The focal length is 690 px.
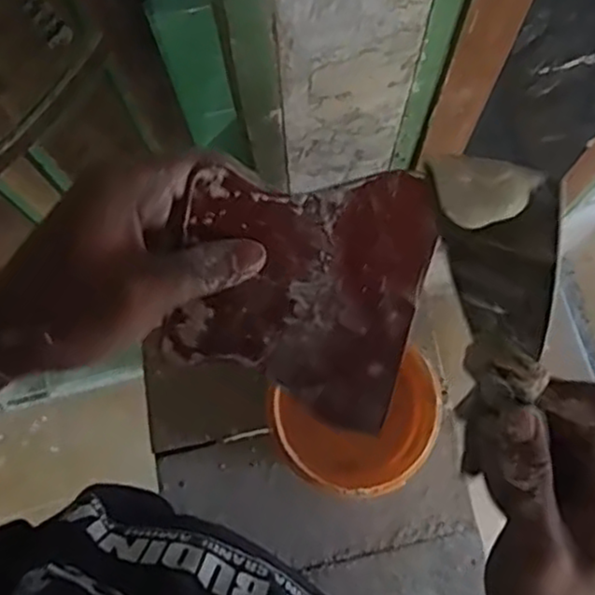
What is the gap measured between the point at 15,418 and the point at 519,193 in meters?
1.815

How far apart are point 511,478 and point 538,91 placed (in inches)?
27.17

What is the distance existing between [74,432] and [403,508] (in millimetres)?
1268

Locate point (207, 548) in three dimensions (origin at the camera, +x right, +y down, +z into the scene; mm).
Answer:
(-46, 133, 402)

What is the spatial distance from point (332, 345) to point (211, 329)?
0.053 meters

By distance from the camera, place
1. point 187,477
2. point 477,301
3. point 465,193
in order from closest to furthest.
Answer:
1. point 465,193
2. point 477,301
3. point 187,477

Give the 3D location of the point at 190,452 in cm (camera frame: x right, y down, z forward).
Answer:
(-11.6, 16.7, 81.8)

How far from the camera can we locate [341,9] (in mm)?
581

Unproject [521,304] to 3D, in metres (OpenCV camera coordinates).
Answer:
(0.082, 0.002, 0.249)

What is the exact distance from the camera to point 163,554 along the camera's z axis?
37.7 cm

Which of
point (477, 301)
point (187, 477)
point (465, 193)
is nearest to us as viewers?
point (465, 193)

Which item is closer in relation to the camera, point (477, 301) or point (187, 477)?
point (477, 301)

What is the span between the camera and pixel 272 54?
633 mm

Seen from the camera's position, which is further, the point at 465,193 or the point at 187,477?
the point at 187,477

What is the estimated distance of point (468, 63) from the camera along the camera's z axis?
2.366ft

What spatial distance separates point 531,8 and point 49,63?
0.869 metres

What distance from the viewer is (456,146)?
3.025 feet

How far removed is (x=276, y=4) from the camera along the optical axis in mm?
559

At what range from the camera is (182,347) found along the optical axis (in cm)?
30.7

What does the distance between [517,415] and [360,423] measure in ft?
0.242

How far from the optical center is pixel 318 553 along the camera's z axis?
2.610ft

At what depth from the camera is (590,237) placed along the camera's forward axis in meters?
1.631
